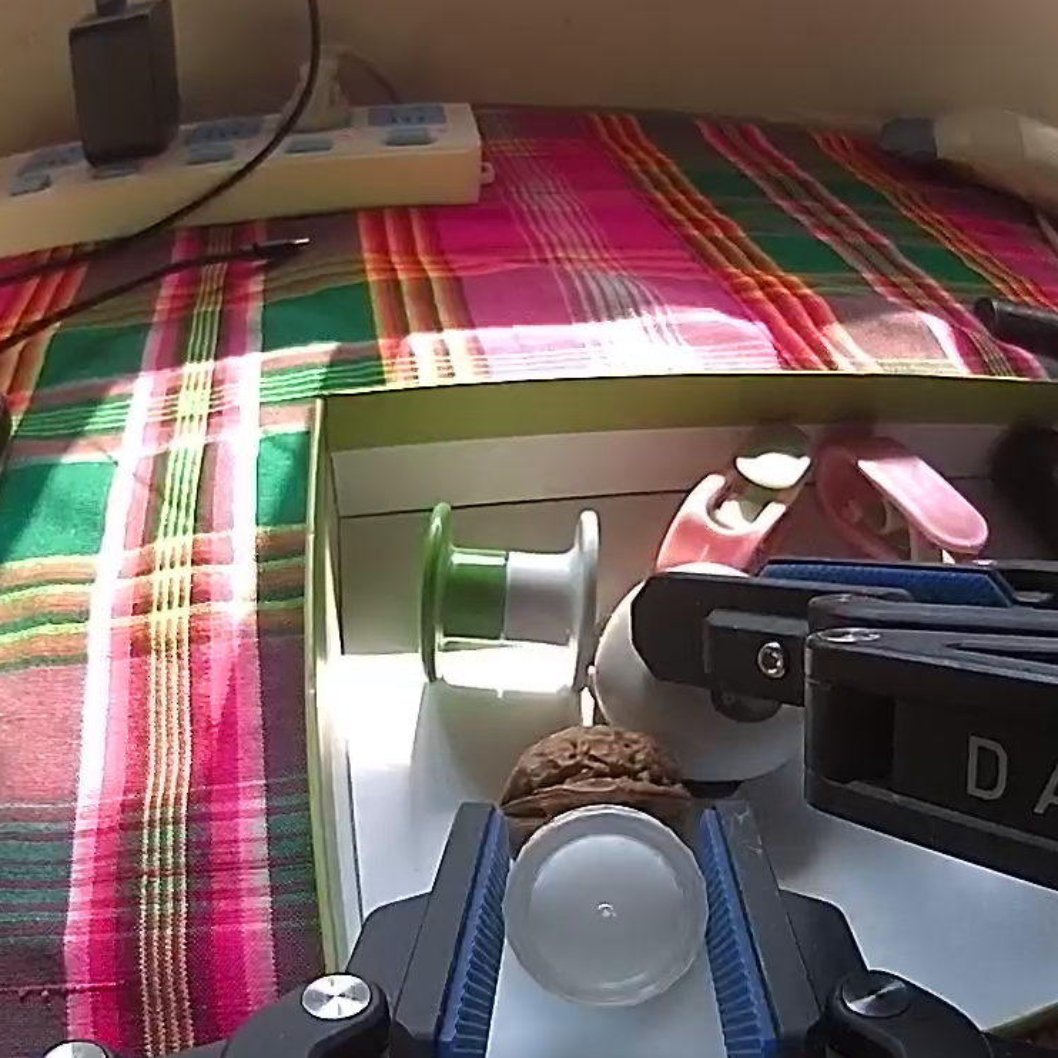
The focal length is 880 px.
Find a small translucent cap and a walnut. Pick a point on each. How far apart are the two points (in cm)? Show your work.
Small translucent cap: pixel (603, 906), depth ≈ 10.9 cm
Walnut: pixel (592, 763), depth ≈ 13.3 cm
Gap across the image ≈ 1.5 cm
Depth gap = 13.3 − 10.9 = 2.4 cm
Total distance = √(gap across the image² + depth gap²) = √(1.5² + 2.4²) = 2.8 cm
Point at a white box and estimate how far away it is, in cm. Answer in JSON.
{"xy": [1017, 927], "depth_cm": 14.4}
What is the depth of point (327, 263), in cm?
28.2
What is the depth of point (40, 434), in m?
0.209
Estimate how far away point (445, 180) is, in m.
0.320
